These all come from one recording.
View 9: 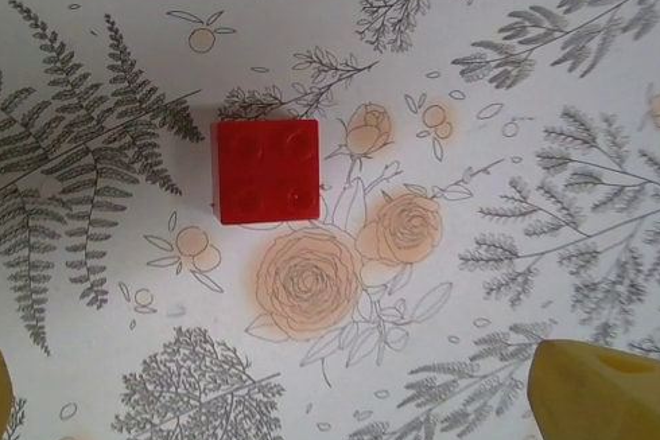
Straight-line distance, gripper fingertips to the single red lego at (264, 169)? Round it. 8 centimetres.
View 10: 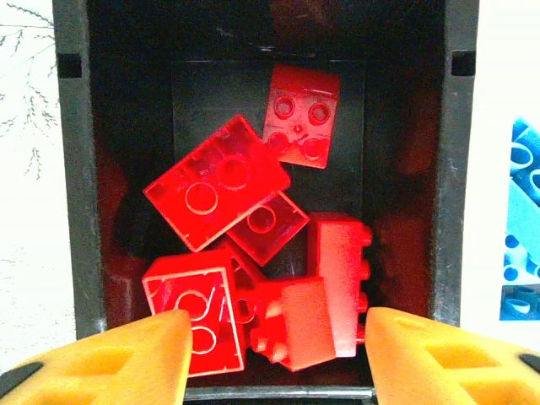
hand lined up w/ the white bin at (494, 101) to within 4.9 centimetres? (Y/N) N.
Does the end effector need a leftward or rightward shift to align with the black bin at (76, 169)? Left.
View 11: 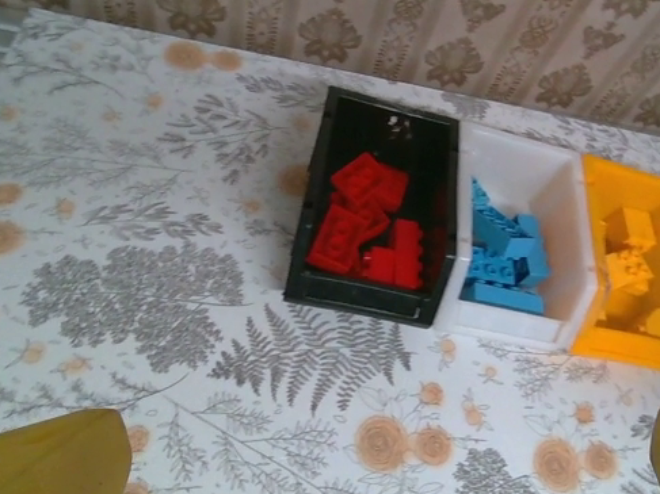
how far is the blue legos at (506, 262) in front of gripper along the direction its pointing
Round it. 35 centimetres.
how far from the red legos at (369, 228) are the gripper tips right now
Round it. 36 centimetres.
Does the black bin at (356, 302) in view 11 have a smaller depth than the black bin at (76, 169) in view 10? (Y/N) N.
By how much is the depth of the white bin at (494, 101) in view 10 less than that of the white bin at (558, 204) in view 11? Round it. 40 centimetres.
